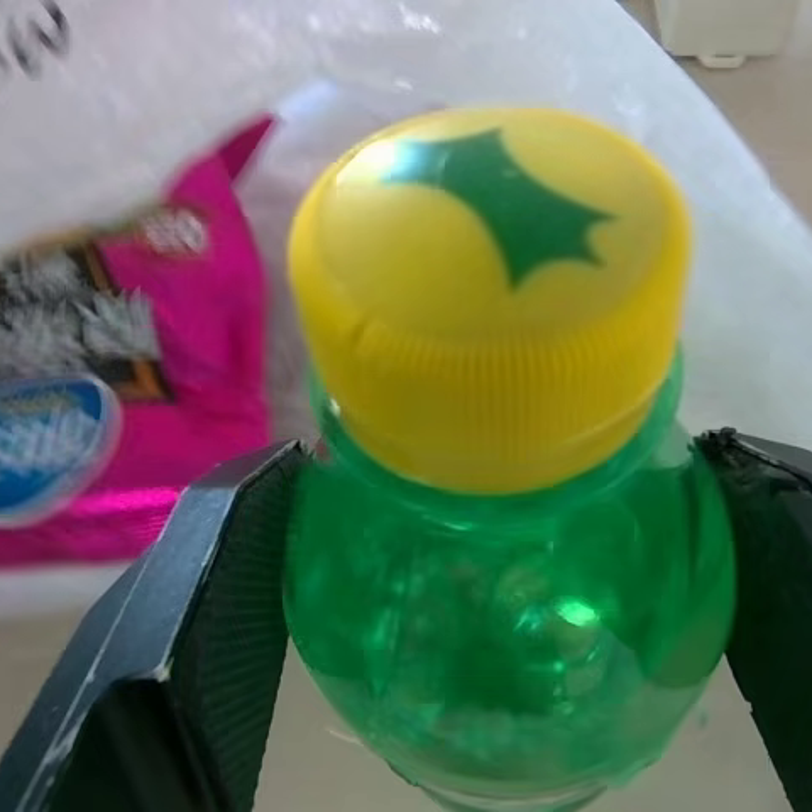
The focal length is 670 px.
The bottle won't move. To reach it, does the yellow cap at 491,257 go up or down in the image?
Down
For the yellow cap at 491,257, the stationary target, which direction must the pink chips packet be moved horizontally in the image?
Right
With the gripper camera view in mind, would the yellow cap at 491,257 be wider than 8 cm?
No
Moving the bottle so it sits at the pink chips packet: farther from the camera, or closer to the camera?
Farther
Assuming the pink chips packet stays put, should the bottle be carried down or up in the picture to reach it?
Up
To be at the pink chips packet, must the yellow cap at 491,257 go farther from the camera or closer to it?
Farther
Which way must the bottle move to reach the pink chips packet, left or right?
Left
